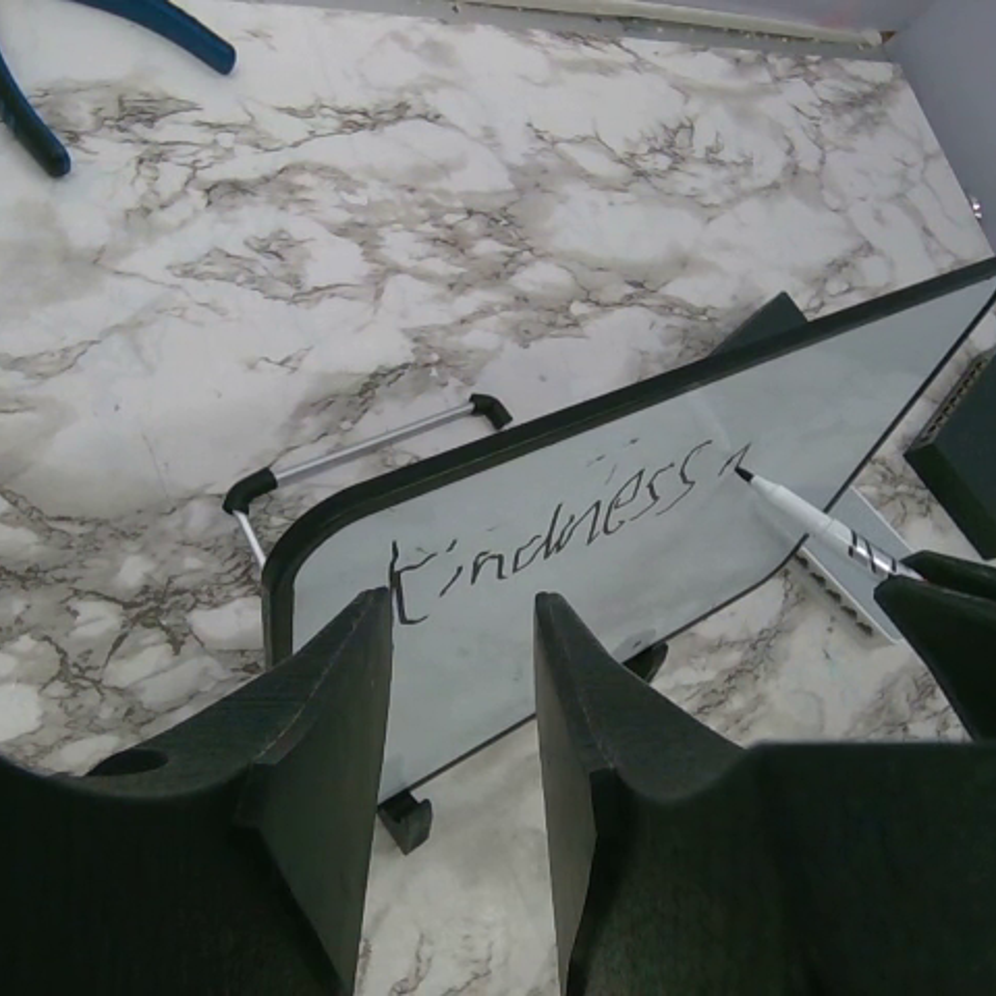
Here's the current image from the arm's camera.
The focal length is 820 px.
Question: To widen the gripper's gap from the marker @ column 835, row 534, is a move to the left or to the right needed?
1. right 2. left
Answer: 2.

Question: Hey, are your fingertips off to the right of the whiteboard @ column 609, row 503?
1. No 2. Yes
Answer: 1.

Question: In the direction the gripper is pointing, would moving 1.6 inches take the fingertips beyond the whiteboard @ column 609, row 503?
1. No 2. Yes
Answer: 1.

